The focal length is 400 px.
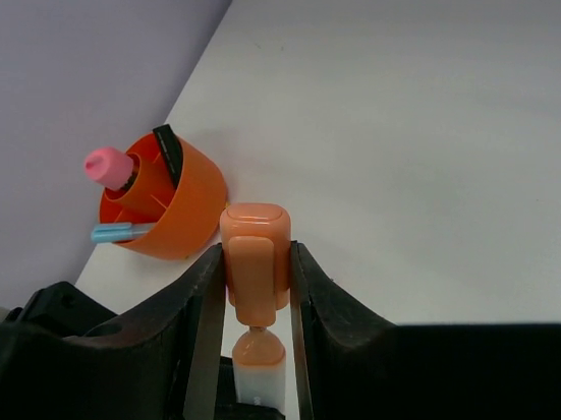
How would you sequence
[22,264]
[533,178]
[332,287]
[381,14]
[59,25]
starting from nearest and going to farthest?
[332,287] < [533,178] < [381,14] < [59,25] < [22,264]

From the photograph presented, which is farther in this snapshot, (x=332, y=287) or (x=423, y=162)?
(x=423, y=162)

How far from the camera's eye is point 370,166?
1.369 feet

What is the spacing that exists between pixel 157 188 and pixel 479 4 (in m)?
0.405

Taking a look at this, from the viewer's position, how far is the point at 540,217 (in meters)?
0.315

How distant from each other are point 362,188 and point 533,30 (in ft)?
0.708

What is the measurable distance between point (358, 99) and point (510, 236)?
223mm

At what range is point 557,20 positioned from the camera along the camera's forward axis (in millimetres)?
365

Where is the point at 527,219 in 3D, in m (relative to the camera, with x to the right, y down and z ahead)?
(0.195, 0.007, 0.319)

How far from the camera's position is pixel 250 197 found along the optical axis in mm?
494

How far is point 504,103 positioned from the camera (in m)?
0.364

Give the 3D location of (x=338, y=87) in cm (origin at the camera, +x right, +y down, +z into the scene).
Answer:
(7.0, -14.7, 48.3)

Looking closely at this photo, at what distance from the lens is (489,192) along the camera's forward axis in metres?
0.343

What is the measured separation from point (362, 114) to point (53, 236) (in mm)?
497

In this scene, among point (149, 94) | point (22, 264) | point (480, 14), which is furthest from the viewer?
point (149, 94)

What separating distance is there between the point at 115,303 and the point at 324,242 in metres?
0.332

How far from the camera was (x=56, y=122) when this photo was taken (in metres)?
0.572

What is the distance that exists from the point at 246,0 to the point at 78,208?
17.54 inches

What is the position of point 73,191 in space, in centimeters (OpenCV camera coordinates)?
(-32.2, -2.9, 61.6)

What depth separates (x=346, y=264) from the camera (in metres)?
0.391

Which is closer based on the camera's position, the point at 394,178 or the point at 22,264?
the point at 394,178

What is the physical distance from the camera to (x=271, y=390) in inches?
7.16

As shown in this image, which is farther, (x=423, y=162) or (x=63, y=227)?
(x=63, y=227)
